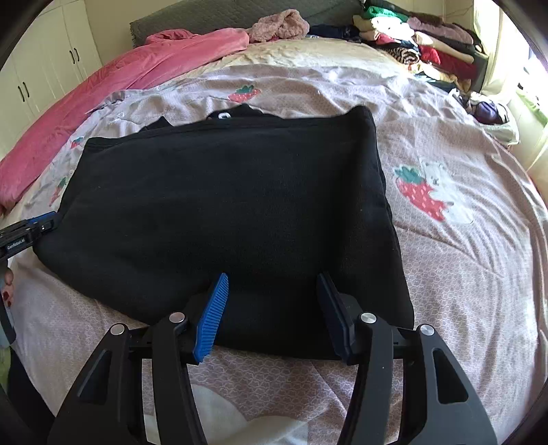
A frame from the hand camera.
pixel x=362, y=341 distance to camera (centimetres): 6.4
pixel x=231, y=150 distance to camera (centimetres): 17.1
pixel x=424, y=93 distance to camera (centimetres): 29.6
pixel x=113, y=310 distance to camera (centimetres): 11.9
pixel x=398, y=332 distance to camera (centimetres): 6.6
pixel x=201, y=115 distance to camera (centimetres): 27.8
